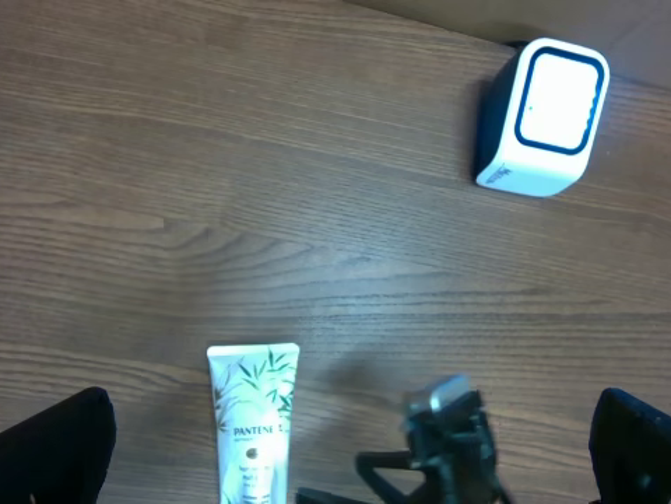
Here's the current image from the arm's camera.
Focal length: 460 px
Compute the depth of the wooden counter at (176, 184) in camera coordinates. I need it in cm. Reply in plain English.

40.7 cm from the camera.

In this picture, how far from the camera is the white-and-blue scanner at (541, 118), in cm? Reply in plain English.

39.5 cm from the camera.

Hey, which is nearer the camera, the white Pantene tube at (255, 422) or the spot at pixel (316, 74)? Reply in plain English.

The white Pantene tube at (255, 422) is nearer the lens.

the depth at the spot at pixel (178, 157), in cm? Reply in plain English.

The camera is 41.1 cm from the spot at pixel (178, 157).

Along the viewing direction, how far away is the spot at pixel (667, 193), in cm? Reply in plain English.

That's 49.5 cm.

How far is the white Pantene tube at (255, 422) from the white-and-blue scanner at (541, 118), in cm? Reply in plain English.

approx 35.7 cm

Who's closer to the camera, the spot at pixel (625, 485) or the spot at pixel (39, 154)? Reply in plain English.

The closer one is the spot at pixel (625, 485).

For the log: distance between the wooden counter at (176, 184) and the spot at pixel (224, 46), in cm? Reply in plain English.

About 14.1 cm.

